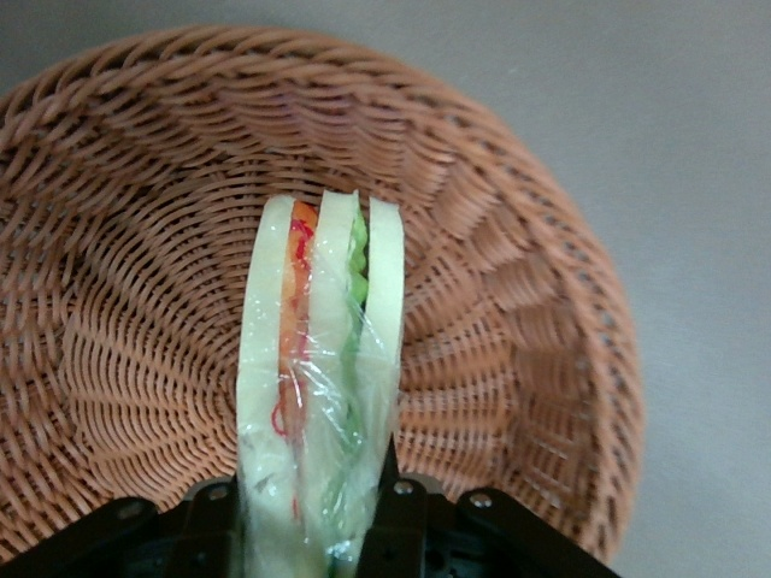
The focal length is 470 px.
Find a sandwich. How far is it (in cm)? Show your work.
Position in the image: (317, 384)
Edge pixels: (238, 380), (396, 391)
Size in pixels = √((396 − 238)² + (391 − 380)²) = 158 px
Physical size ≈ 4.4 cm
Distance from the camera = focal length × physical size ÷ size in pixels = 470 × 4.4 ÷ 158 = 13.1 cm
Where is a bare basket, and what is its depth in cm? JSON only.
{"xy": [148, 147], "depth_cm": 18.3}
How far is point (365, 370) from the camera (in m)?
0.131
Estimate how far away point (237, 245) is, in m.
0.205
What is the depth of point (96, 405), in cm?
22.6
